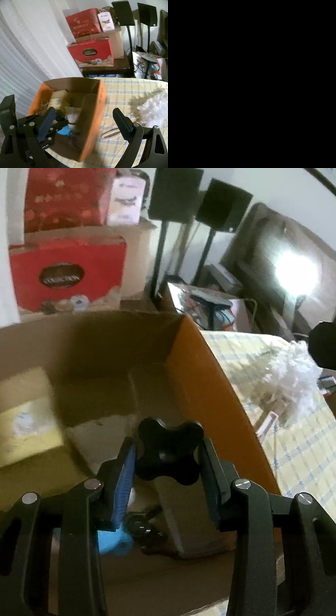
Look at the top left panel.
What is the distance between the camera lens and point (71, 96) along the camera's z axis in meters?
0.355

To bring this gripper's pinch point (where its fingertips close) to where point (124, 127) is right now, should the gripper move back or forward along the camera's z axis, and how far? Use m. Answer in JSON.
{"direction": "back", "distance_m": 0.060}

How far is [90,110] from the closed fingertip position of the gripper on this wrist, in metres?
0.165

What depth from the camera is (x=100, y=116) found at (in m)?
0.236

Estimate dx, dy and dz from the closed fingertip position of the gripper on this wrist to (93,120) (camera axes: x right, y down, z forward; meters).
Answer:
(0.021, 0.043, 0.040)

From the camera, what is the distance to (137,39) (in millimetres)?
682

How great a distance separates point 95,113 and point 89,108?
4.43 inches

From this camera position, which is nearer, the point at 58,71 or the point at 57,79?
the point at 57,79

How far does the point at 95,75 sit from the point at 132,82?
0.451m

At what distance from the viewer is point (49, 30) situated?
346 millimetres

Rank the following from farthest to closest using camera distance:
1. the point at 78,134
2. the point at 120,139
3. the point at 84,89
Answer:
the point at 84,89 > the point at 78,134 > the point at 120,139

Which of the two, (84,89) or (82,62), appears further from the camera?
(82,62)

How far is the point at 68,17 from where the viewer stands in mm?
432

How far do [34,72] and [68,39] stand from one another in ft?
1.305

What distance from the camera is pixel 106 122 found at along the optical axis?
238 mm

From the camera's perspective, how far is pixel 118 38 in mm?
476

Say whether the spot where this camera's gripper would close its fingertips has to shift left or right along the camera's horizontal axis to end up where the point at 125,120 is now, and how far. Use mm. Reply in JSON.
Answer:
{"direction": "right", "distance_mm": 45}

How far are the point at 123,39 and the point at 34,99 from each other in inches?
38.62

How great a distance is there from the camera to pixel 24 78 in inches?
14.39

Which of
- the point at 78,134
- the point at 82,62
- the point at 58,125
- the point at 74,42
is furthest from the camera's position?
the point at 82,62

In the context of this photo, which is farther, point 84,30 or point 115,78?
point 84,30

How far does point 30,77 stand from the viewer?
38.9cm

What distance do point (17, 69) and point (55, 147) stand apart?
421mm

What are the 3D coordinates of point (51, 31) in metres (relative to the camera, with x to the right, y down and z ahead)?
(-0.187, -0.305, 0.361)

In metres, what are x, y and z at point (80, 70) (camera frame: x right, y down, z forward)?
(-0.030, -0.123, 0.739)

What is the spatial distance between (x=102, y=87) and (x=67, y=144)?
9.50 inches

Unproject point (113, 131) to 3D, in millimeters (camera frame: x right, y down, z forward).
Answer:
(95, 150, 211)
